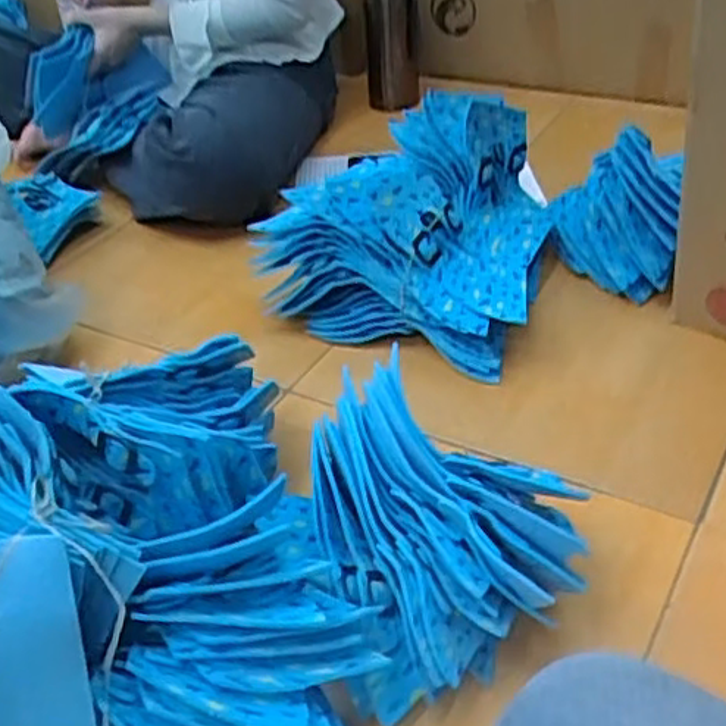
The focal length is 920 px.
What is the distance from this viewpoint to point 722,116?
811 millimetres

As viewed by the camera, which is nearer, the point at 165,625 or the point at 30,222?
the point at 165,625

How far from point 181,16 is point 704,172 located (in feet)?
2.697

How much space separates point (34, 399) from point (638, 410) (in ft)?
1.815

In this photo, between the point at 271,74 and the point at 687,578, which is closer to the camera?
the point at 687,578

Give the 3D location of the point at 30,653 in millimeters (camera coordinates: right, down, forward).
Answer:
(-180, 157, 495)

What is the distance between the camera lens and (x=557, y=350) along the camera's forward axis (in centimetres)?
94.4

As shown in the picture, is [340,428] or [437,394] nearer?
[340,428]

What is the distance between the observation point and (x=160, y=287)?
3.769 ft

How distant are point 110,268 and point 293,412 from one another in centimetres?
42.5

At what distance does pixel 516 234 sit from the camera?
3.296 feet

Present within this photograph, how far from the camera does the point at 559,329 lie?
970 millimetres

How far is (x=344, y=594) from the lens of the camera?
623 millimetres

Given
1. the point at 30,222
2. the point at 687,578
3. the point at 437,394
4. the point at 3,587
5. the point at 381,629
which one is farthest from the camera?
the point at 30,222

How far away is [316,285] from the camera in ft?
3.134

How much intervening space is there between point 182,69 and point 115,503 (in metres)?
0.900

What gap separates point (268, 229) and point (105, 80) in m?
0.580

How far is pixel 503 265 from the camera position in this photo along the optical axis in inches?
37.57

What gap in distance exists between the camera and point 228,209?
114.9cm

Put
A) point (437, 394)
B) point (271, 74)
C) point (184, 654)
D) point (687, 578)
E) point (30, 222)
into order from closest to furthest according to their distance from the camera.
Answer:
point (184, 654), point (687, 578), point (437, 394), point (30, 222), point (271, 74)

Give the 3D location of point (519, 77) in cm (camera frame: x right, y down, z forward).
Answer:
(26.5, -48.3, 156.2)

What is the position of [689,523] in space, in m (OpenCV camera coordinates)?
(0.262, 0.129, 0.738)

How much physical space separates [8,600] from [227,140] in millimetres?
789
